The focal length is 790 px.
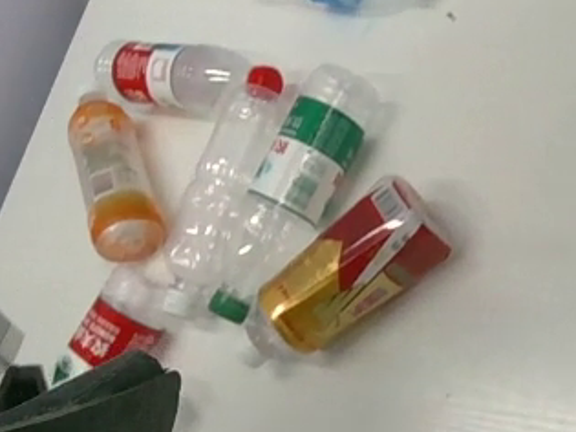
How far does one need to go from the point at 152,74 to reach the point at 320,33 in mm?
169

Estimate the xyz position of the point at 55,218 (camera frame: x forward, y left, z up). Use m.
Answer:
(0.896, 0.244, -0.004)

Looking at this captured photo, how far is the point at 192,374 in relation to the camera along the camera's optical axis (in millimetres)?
695

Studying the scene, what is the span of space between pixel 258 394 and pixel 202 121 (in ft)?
0.984

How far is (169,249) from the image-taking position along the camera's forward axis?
70.7 centimetres

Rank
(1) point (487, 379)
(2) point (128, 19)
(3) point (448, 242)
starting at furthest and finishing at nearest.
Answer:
1. (2) point (128, 19)
2. (3) point (448, 242)
3. (1) point (487, 379)

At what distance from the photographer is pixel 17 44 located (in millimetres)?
1013

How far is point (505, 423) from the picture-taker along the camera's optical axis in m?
0.514

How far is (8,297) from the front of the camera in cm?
88.9

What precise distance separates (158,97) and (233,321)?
0.270 m

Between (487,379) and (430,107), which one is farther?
(430,107)

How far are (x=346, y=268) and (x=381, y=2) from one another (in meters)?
0.296

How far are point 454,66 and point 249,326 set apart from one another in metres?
0.275

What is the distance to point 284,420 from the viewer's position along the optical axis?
62.0cm

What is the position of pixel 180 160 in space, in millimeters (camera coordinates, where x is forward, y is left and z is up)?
(811, 102, 54)

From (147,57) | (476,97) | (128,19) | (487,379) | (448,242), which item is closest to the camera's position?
(487,379)

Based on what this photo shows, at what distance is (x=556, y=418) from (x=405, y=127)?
282mm

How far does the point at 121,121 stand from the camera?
2.755 feet

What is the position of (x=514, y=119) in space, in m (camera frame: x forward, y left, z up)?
(0.606, -0.179, 0.076)

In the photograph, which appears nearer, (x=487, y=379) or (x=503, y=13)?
(x=487, y=379)

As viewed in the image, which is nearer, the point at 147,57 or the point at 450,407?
the point at 450,407

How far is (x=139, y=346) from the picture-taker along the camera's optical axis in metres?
0.701

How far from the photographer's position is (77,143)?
2.691 ft
